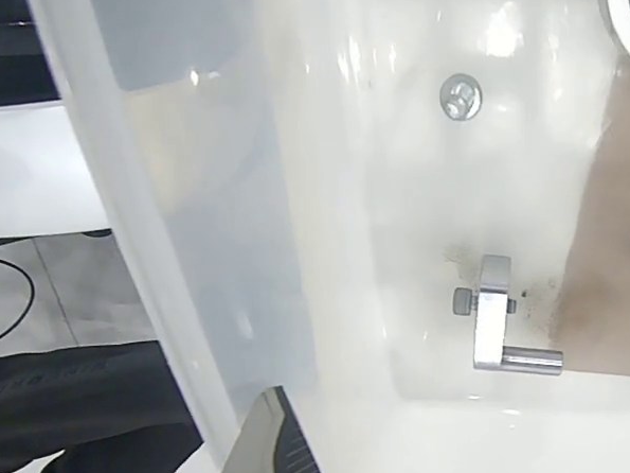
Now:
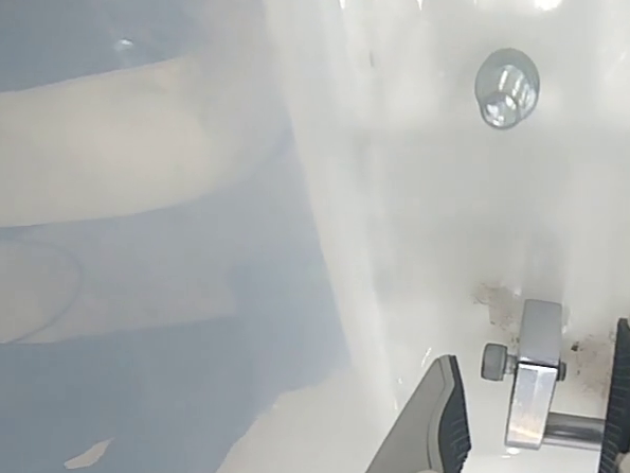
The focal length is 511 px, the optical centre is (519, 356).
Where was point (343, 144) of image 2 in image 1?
[350, 136]
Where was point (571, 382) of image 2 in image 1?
[522, 320]
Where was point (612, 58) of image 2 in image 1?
[530, 75]
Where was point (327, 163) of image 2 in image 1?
[339, 150]
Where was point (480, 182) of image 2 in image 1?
[446, 163]
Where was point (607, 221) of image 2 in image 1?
[537, 189]
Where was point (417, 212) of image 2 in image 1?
[402, 186]
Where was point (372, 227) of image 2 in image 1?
[369, 198]
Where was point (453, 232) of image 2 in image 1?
[428, 201]
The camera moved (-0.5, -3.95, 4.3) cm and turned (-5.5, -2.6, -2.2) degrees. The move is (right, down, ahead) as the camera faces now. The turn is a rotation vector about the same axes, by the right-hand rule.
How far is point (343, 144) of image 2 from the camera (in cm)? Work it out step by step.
Match in image 1: (350, 136)
Lens distortion: small
Without the rotation = (350, 136) rotated by (5.5, 2.6, 2.2) degrees = (378, 73)
Shift in y = 73 - 144 = -71 px
Pixels from centre = 73 - 356 = -283 px
Depth = (focal length * move down - pixels from centre * move ahead) / shift = (511 * (-3.95) - (-283) * 4.3) / (-71) = (-2018.45 - (-1216.9)) / (-71) = -801.55 / (-71) = 11.3 cm
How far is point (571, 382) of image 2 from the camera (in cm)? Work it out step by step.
Match in image 1: (522, 320)
Lens distortion: small
Without the rotation = (522, 320) rotated by (5.5, 2.6, 2.2) degrees = (548, 271)
Shift in y = 271 - 382 = -111 px
Pixels from centre = 271 - 356 = -85 px
Depth = (focal length * move down - pixels from centre * move ahead) / shift = (511 * (-3.95) - (-85) * 4.3) / (-111) = (-2018.45 - (-365.5)) / (-111) = -1652.95 / (-111) = 14.9 cm
